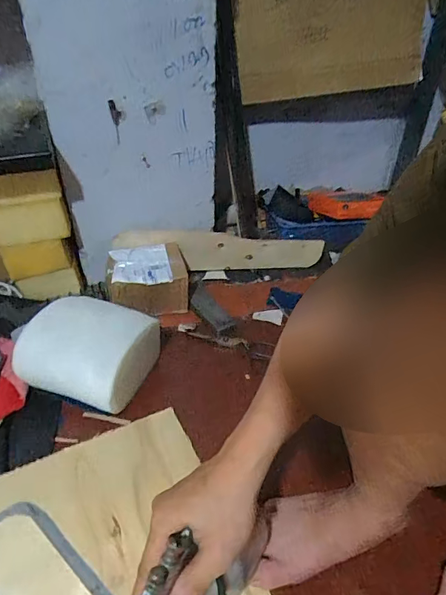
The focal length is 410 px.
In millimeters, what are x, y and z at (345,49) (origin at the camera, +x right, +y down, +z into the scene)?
(323, -656, 1089)

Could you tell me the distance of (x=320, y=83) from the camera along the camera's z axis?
44.18 inches

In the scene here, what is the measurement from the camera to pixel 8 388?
2.370 feet

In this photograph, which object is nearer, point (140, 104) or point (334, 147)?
point (140, 104)

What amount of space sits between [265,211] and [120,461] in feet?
2.71

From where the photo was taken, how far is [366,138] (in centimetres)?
125.4

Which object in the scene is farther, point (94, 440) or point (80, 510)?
point (94, 440)

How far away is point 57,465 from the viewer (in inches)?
24.51

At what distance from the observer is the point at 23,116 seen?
2.499 feet

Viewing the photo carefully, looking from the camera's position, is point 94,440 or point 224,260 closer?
point 94,440

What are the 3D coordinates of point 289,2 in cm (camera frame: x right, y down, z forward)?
(16.1, -71.1, 99.0)

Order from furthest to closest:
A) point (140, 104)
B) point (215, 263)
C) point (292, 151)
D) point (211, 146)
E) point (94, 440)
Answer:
1. point (292, 151)
2. point (215, 263)
3. point (211, 146)
4. point (140, 104)
5. point (94, 440)

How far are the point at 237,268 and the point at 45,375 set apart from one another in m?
0.52

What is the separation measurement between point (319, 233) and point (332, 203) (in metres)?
0.22

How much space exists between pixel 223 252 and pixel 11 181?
476mm

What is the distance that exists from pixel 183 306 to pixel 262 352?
20.5 centimetres

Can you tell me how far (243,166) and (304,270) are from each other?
13.04 inches

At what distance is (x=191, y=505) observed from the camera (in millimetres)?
347

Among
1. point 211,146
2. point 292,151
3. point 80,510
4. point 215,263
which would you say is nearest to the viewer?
point 80,510

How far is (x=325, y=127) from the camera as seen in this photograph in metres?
1.19

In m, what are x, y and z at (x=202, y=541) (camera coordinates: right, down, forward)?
(-0.017, 0.199, 0.336)

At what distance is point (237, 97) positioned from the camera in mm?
983

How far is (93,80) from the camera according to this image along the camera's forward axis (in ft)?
2.63
